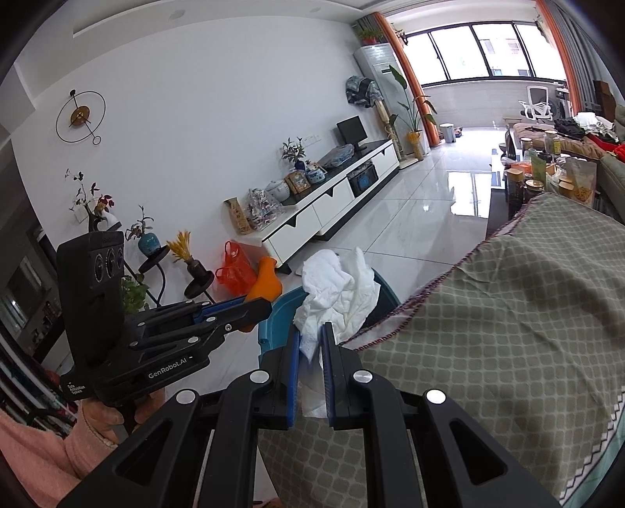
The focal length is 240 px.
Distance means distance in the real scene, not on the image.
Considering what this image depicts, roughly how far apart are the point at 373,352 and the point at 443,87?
4908 mm

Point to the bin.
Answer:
(385, 291)

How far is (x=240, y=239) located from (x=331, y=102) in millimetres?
1817

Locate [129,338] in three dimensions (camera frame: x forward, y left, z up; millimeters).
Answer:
(135, 131, -50)

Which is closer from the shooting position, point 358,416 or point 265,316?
point 358,416

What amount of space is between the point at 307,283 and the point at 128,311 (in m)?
1.401

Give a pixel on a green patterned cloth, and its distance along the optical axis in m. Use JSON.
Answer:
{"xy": [508, 332], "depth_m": 0.132}

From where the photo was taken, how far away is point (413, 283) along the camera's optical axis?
3.871 feet

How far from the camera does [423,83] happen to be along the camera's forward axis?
3.098m

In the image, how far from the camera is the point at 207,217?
1538mm

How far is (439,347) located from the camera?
15.4 centimetres

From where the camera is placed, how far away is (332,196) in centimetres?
184.5

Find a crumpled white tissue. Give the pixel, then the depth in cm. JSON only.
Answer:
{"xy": [337, 291], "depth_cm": 13.3}

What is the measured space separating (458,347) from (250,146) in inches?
75.13

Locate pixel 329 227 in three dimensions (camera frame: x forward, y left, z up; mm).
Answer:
(1870, -163, 330)

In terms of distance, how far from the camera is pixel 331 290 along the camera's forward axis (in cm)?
13.1

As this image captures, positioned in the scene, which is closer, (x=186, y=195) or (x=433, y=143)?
(x=186, y=195)

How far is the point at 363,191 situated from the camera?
6.781 feet

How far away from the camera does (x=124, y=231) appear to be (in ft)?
3.656

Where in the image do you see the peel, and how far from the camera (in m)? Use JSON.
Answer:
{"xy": [265, 283], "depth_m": 0.197}

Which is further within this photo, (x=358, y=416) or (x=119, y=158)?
(x=119, y=158)
